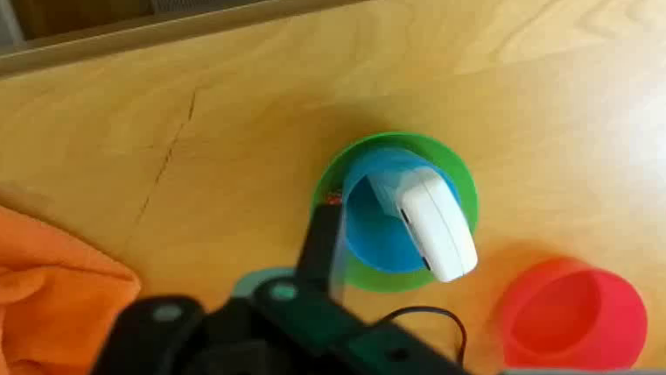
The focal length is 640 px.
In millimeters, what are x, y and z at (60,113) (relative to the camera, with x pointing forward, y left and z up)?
(453, 183, 51)

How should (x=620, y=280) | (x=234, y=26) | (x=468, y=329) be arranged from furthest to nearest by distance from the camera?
(x=468, y=329) > (x=620, y=280) > (x=234, y=26)

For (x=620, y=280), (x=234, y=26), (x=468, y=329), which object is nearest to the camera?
(x=234, y=26)

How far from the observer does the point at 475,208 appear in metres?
0.480

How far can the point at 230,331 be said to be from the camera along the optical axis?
11.5 cm

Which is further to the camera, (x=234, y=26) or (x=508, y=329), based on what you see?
(x=508, y=329)

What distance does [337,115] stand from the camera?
468 mm

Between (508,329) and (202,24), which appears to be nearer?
(202,24)

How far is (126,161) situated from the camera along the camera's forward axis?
0.467 meters

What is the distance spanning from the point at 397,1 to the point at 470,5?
53 mm

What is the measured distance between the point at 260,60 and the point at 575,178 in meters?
0.262

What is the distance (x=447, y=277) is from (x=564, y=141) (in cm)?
19.4

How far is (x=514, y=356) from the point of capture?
52.6cm

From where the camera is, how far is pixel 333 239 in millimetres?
138

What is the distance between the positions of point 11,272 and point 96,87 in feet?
0.468

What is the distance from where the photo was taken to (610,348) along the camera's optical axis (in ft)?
1.750

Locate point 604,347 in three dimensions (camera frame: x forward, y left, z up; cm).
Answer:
(53.8, -23.3, -13.7)

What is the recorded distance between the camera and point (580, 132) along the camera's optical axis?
0.487 meters

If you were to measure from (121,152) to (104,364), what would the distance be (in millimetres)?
386

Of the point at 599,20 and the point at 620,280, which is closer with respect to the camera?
the point at 599,20

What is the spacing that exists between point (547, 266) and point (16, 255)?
1.293 feet

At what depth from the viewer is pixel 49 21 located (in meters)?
1.175

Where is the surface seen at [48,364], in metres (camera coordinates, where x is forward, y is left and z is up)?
(0.477, 0.197, -0.123)
